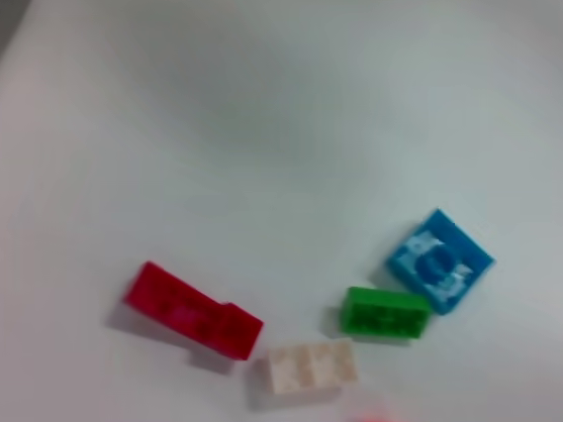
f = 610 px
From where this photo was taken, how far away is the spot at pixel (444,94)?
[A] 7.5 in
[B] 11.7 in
B

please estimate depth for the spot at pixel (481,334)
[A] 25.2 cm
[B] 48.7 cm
A

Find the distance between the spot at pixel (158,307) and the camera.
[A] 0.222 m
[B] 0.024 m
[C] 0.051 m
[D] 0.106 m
A

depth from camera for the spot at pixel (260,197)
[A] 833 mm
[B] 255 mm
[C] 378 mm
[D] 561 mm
B

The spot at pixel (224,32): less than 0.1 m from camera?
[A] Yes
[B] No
B

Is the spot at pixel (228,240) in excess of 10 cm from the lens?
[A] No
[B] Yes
B

